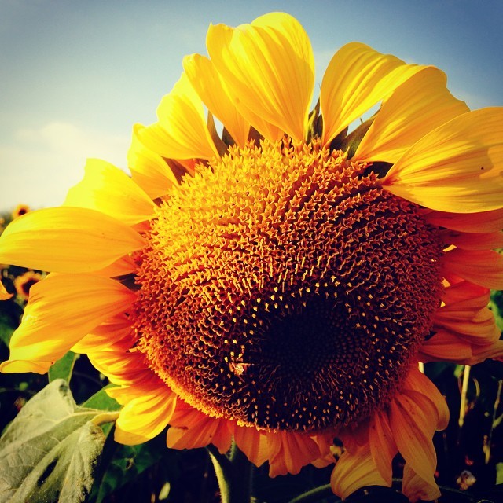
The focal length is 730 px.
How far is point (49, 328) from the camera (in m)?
0.949
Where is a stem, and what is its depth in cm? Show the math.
Location: (464, 394)
Edges: (460, 427), (468, 365)
Size in pixels = sqrt((468 - 460)**2 + (427 - 365)**2) = 63 px
True size ~ 12.0 cm
Distance from the camera = focal length * true size / size in pixels = 730 * 12.0 / 63 = 139.0 cm
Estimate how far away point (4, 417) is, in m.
1.599
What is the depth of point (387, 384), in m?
0.987
